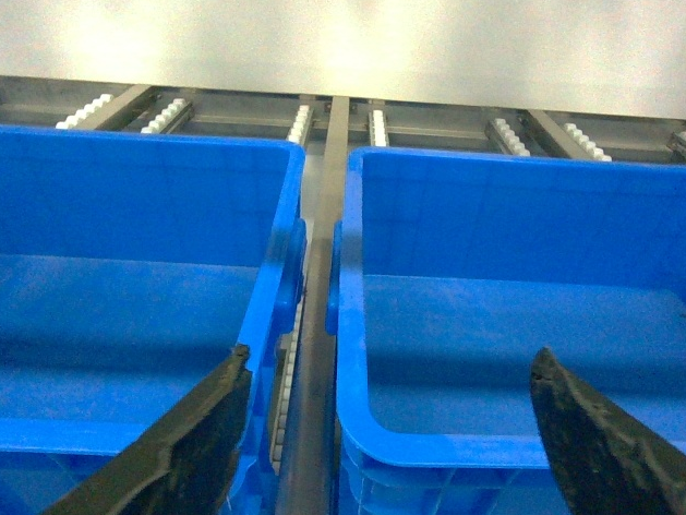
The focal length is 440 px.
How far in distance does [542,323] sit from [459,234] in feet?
0.44

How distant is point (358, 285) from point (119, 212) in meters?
0.33

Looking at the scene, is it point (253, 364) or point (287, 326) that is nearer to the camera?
point (253, 364)

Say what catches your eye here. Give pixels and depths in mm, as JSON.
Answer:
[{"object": "blue box", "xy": [91, 435], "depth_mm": 181}]

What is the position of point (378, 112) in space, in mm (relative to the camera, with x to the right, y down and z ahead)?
(82, -329, 1004)

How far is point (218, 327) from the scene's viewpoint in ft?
1.48

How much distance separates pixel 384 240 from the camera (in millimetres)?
489

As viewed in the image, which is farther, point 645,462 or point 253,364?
point 253,364

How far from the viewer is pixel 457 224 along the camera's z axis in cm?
47.4

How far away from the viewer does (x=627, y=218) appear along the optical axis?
0.46 meters

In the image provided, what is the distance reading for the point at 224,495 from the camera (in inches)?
3.48

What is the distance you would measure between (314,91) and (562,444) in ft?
3.44

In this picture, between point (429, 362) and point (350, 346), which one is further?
point (429, 362)

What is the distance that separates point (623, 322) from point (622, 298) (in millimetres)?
41

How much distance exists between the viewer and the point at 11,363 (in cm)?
41.1

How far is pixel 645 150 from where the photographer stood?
1037 mm

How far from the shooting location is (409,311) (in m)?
0.48

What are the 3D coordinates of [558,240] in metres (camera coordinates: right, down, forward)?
(0.242, -0.019, 0.486)
